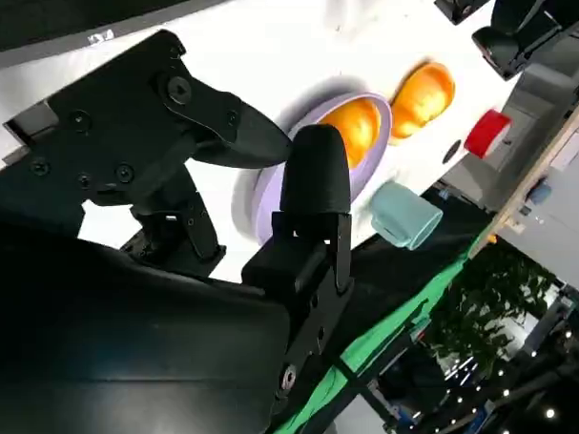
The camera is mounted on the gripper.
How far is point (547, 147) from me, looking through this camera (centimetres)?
I'd estimate 153.9 cm.

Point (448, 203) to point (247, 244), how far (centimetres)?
About 98.6 cm.

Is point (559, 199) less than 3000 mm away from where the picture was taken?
yes

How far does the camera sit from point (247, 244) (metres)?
That's 0.398 m.

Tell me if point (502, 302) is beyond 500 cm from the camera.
no

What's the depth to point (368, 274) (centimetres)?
Close to 103.6 cm.

